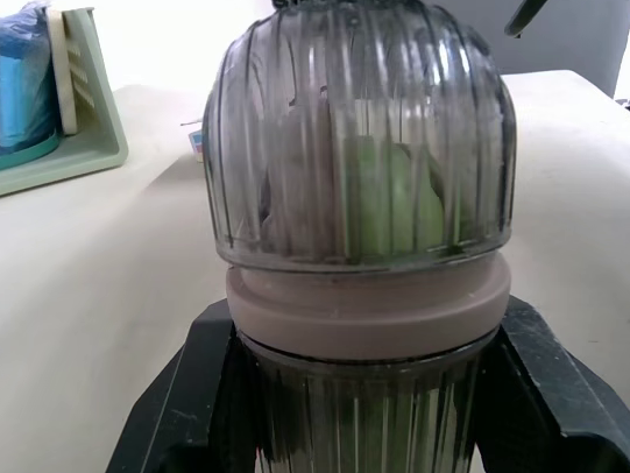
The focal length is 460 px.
Along the camera's viewing axis, pixel [455, 445] is 69 mm out.
Along the camera's viewing axis, pixel [552, 82] is 482 mm out.
Along the camera's viewing axis, pixel [503, 297] is 64 mm out.
Along the camera's viewing axis, pixel [570, 190] is 269 mm out.
Along the camera's viewing axis, pixel [629, 191] is 260 mm out.
